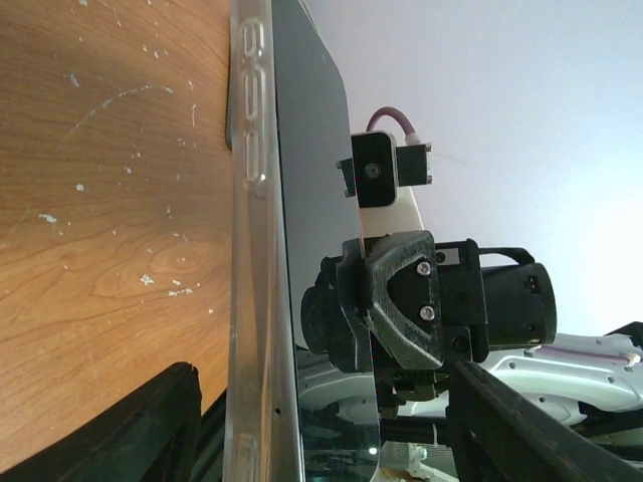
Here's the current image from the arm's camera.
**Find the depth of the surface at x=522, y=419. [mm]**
About 63 millimeters

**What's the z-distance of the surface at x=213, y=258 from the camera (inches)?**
About 13.8 inches

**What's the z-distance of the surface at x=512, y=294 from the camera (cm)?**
About 24.1 centimeters

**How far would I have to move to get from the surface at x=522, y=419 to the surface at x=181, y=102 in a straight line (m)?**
About 0.309 meters

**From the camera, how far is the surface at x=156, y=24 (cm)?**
About 27.4 centimeters

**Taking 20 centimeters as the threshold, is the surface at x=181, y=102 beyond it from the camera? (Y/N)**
Y

